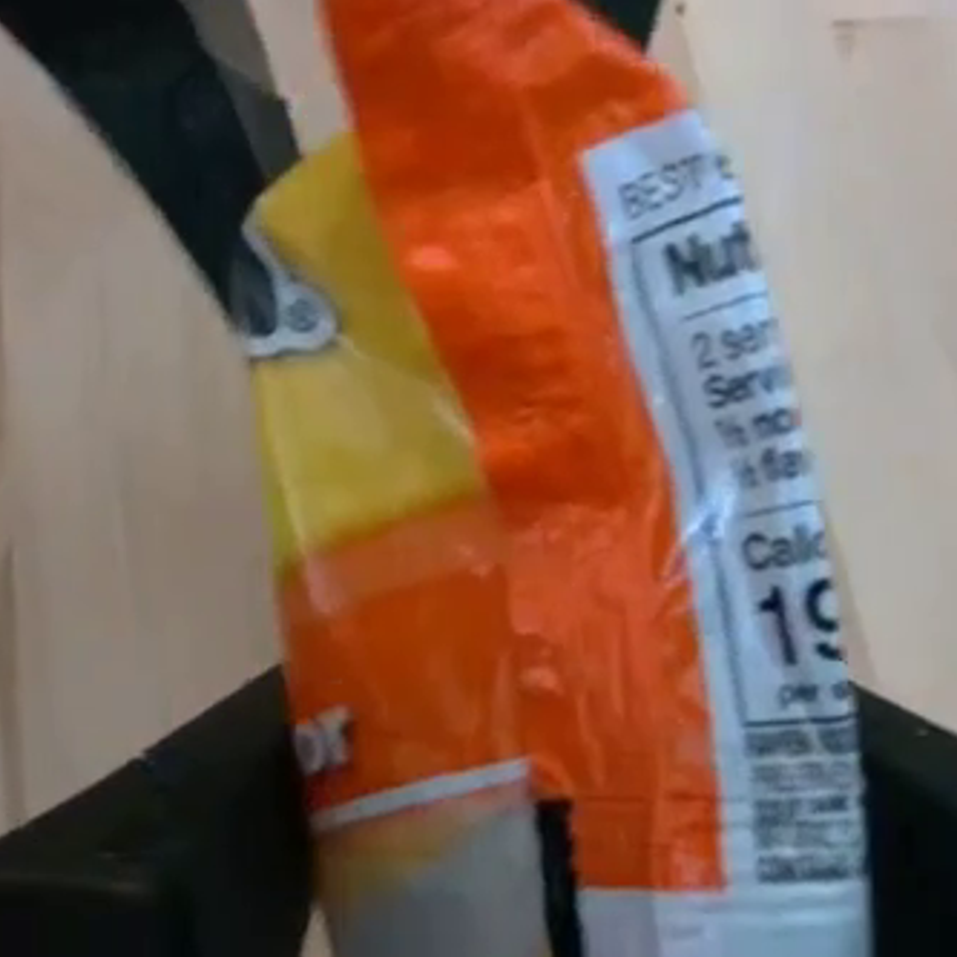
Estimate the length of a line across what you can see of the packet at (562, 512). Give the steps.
Real size: about 4.0 cm
Edges: (278, 551), (813, 479)
Size in pixels = sqrt((813 - 278)^2 + (551 - 479)^2) = 540 px
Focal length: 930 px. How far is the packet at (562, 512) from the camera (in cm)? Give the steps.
Depth = focal length * real size / size in pixels = 930 * 4.0 / 540 = 6.9 cm
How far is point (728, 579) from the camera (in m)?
0.06
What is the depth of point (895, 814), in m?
0.07
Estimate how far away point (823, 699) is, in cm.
6.2
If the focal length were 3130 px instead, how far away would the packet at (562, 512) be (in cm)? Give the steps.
Depth = focal length * real size / size in pixels = 3130 * 4.0 / 540 = 23.2 cm
